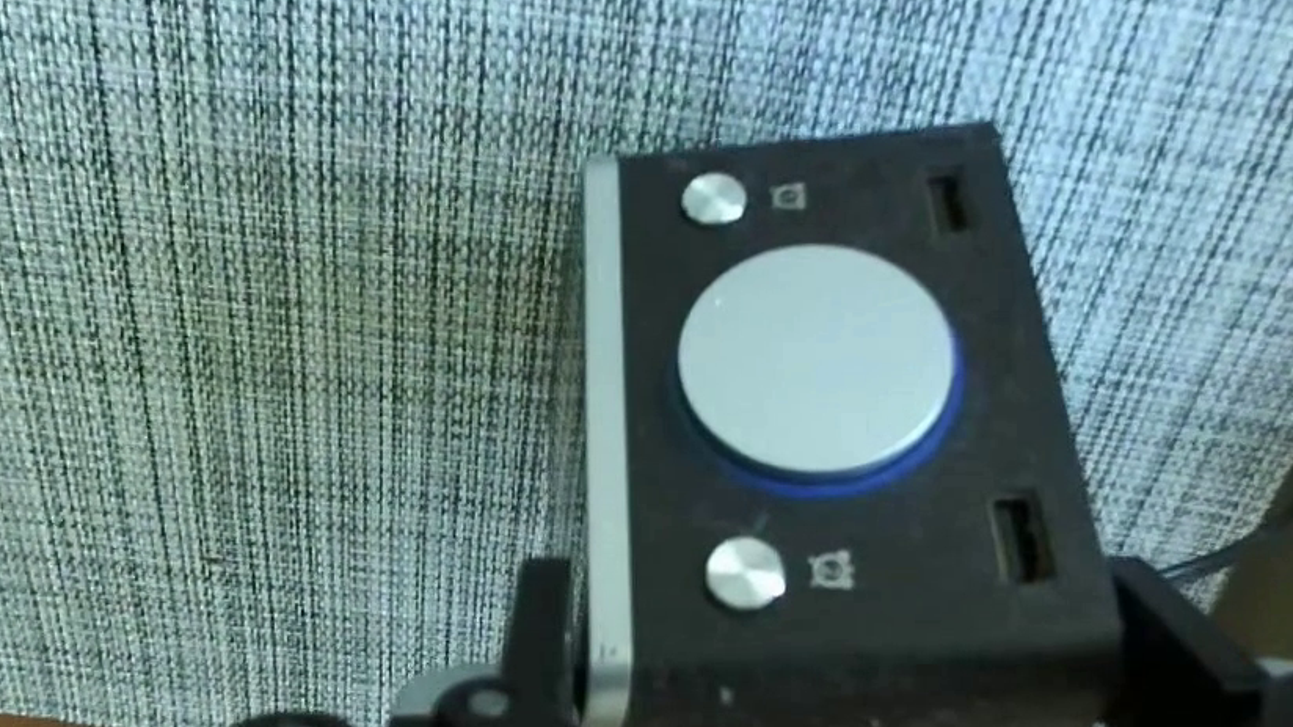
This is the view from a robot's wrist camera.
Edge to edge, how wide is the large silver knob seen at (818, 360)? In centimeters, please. ~3.7cm
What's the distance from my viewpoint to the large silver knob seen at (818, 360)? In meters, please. ~0.156m
